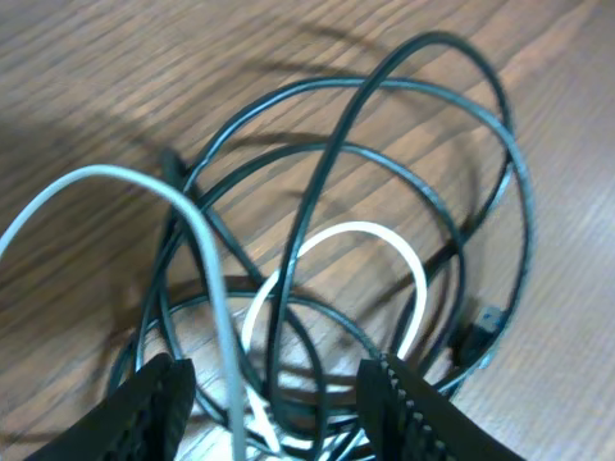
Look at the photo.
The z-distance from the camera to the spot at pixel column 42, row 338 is 5.8 inches.
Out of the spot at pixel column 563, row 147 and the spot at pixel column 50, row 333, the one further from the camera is the spot at pixel column 563, row 147.
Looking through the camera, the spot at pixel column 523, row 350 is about 8.9 inches away.
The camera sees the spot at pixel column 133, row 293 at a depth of 6.3 inches.
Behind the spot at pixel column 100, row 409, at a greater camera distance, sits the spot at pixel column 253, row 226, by 4.7 inches.
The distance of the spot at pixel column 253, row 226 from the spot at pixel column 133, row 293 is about 2.2 inches.
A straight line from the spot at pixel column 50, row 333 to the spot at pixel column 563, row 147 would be 11.3 inches long.
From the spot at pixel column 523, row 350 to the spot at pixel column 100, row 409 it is 8.7 inches.
